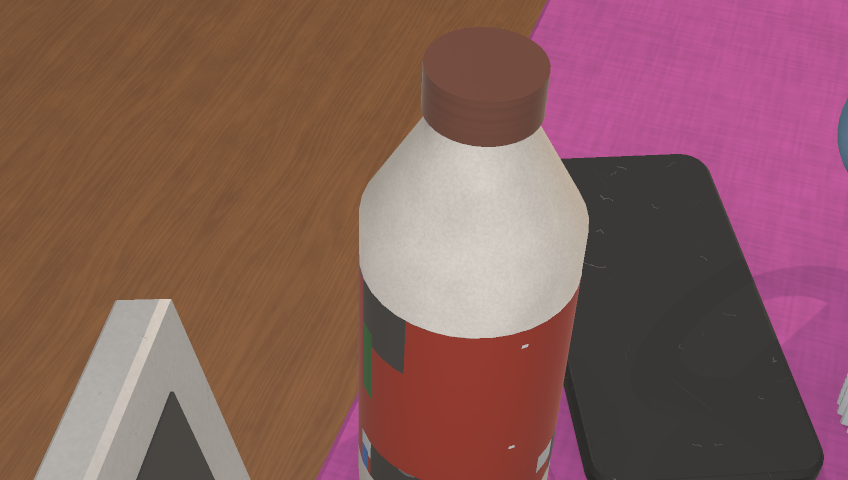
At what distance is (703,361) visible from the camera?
0.437 meters

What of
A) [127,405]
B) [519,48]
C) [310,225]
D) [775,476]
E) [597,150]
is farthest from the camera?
[310,225]

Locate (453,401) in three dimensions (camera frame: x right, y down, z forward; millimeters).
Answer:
(8, 43, 344)

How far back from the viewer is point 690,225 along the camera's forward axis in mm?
486

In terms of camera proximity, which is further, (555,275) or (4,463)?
(4,463)

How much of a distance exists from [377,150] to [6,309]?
49.3 cm

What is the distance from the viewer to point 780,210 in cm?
50.6

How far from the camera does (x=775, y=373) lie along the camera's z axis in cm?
43.4

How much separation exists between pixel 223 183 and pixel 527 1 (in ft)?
1.901

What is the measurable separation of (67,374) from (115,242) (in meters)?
0.202

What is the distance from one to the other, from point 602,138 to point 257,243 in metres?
1.017

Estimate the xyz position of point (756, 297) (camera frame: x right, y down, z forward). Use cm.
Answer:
(11.7, 2.0, 46.0)

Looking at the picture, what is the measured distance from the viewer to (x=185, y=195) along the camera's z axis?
1571 mm

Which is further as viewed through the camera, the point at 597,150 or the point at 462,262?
the point at 597,150

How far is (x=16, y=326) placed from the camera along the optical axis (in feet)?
4.618

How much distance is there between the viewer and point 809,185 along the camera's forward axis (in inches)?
20.39

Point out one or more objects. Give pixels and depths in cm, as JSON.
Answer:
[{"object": "phone", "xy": [675, 336], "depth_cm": 44.4}]

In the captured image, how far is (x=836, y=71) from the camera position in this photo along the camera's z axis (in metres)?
0.575
